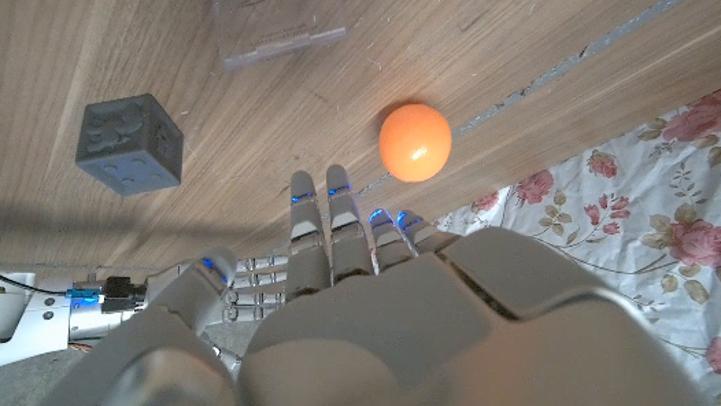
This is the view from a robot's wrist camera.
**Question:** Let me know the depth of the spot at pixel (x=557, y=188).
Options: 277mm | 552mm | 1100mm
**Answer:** 552mm

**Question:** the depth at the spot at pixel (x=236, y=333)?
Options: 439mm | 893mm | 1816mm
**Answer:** 893mm

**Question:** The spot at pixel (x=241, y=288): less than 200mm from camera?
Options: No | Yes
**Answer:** No

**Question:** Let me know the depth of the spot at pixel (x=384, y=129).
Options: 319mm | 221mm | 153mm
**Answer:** 319mm

